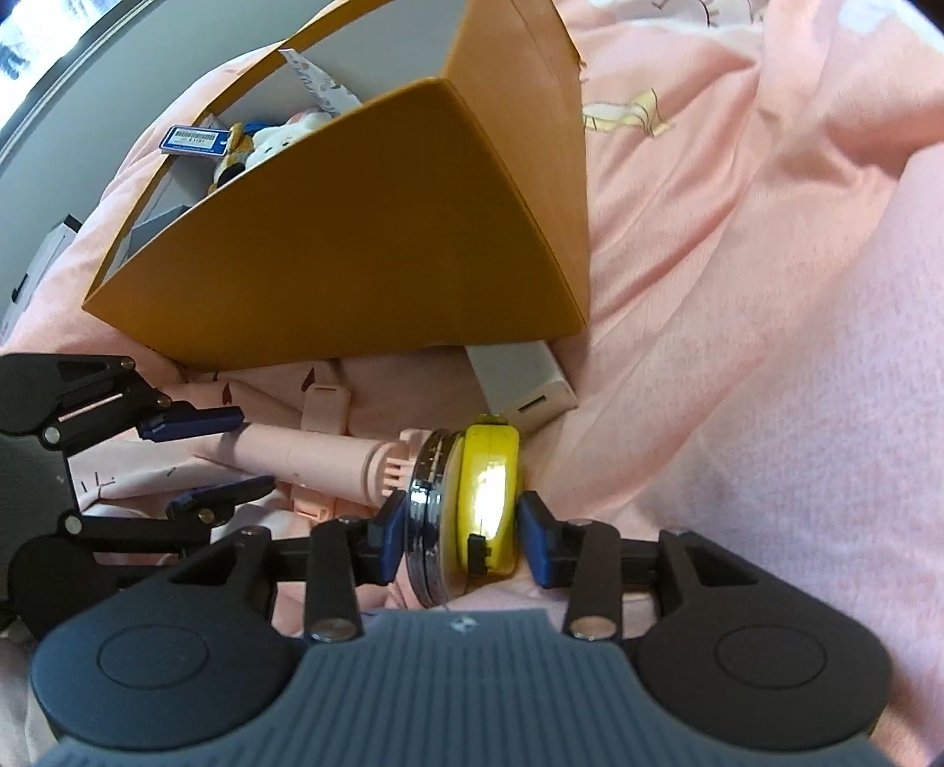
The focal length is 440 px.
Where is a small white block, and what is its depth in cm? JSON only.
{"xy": [525, 384], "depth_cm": 17.9}
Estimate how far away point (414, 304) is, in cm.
17.2
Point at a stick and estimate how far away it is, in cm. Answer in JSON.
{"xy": [313, 455], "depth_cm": 19.3}
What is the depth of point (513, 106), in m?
0.11
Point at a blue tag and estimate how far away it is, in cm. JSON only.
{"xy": [195, 140], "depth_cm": 27.0}
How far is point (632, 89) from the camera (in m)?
0.21
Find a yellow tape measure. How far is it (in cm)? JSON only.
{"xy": [487, 490], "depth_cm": 14.5}
